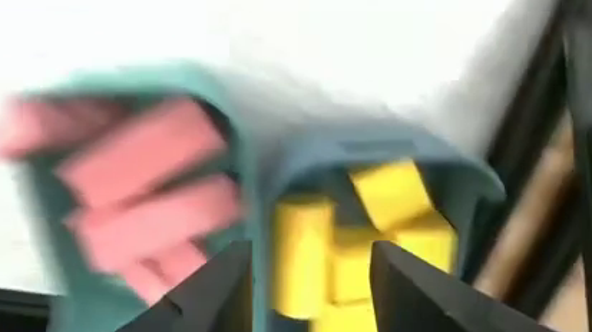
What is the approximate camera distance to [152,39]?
0.716 feet

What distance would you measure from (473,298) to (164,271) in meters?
0.197

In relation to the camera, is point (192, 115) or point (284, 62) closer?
point (192, 115)

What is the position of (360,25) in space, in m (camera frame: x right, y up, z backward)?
(0.031, 0.067, -0.229)

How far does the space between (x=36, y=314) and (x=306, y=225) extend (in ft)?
0.659

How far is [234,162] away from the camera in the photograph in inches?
9.47

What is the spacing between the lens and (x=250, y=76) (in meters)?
0.234

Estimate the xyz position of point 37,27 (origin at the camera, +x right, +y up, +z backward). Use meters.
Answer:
(-0.116, 0.062, -0.208)

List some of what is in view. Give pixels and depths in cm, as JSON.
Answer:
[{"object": "yellow blocks", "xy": [340, 264], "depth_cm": 22.2}, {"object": "pink blocks", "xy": [134, 185], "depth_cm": 21.8}]

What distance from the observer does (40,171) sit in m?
0.217

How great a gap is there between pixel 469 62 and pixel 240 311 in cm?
20.7

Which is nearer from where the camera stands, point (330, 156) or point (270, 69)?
point (330, 156)

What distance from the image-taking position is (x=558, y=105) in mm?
235

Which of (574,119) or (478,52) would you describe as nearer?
(574,119)

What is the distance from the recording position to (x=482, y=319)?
6.8cm

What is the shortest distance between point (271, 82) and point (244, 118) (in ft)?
0.076

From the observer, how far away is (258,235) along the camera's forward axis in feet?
0.705

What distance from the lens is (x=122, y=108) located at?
217 millimetres
